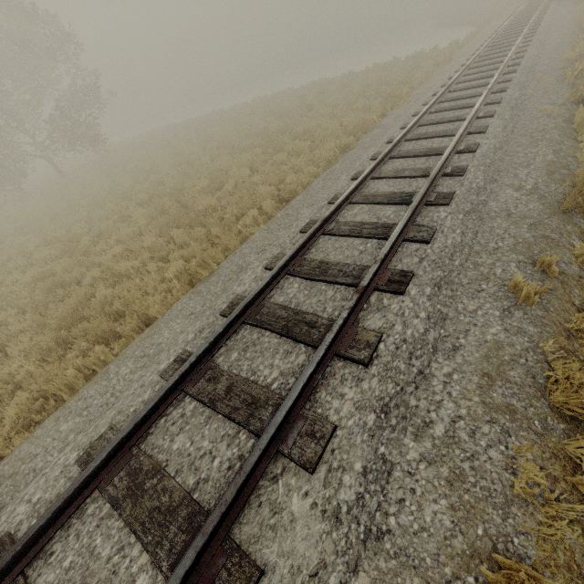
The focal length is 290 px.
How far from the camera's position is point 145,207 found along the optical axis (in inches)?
475

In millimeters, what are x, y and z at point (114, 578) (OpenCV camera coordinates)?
(-1487, 2398, 2447)

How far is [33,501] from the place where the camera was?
3.17m

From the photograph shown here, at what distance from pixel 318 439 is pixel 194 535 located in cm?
129

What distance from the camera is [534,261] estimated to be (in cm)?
397

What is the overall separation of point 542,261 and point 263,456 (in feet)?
13.6

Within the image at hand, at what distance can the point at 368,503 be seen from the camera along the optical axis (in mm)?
2441

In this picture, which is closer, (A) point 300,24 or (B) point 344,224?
(B) point 344,224

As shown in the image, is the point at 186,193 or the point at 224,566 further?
the point at 186,193

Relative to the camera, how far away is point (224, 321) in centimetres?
419

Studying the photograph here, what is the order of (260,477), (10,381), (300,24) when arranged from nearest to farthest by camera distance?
(260,477), (10,381), (300,24)

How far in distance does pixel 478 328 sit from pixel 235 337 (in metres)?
3.12

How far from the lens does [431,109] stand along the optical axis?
9.73m

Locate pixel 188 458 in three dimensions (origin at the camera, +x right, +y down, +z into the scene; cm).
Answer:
(-108, 174, 305)

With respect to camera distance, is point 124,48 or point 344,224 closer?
point 344,224

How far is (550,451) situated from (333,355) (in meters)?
2.07

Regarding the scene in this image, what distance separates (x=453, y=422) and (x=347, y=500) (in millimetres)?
1222

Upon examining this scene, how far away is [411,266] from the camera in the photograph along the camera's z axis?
4.31 metres

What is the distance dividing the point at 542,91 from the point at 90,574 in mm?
13998

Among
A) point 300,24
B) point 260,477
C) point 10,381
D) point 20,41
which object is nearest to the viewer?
point 260,477

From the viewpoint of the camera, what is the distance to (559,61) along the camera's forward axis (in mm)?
10625

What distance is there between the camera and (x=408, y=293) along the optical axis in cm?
394
